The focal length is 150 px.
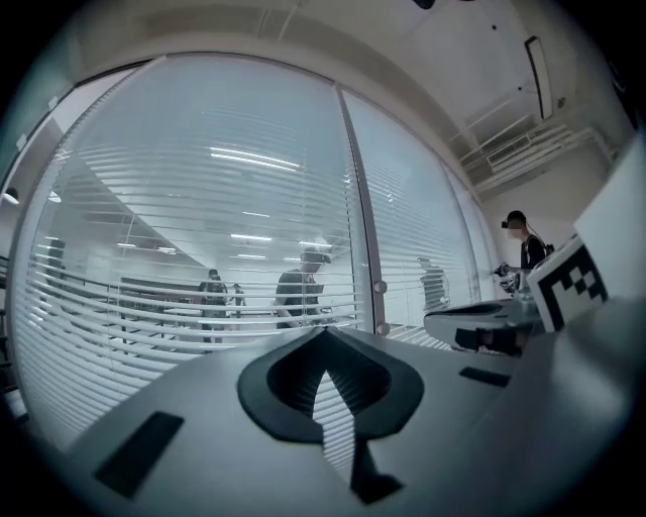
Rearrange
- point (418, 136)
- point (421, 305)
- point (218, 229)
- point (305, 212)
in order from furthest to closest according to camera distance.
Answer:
point (418, 136) → point (421, 305) → point (305, 212) → point (218, 229)

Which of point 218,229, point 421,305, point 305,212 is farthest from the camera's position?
point 421,305

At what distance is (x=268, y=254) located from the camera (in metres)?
0.257

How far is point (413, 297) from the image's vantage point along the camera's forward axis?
1.299ft

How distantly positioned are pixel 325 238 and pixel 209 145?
0.331 metres

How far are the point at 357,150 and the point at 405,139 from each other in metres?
0.569

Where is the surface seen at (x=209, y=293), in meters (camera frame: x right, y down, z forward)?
(-0.177, 0.056, 0.200)

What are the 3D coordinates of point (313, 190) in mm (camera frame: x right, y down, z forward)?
(-24, -153, 331)

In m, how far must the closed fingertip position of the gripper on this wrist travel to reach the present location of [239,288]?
0.182

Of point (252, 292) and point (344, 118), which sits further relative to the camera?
point (344, 118)

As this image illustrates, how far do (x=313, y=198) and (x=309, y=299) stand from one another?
0.215m

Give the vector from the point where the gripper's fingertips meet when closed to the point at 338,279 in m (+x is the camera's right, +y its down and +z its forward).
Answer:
(0.022, -0.008, 0.196)

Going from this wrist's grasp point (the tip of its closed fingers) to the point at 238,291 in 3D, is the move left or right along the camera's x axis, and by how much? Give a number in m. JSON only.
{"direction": "left", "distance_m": 0.144}

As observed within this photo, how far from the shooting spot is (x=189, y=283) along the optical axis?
0.187 m

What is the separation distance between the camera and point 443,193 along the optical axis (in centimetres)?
73.8

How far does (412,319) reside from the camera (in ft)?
1.238

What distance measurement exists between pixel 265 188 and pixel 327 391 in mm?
414

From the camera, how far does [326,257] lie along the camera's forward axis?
30.5 cm

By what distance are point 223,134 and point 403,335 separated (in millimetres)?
669

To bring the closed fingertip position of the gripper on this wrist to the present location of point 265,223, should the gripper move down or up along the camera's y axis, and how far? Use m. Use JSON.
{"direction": "up", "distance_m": 0.115}

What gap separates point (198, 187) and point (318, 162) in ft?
0.935

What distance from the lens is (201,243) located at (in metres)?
0.208

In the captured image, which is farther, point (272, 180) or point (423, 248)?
point (423, 248)

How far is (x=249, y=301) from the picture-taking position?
226 mm

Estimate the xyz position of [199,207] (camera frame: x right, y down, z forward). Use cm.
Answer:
(-21.7, -8.6, 21.5)

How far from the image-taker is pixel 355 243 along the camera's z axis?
1.132ft

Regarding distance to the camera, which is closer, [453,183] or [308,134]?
[308,134]
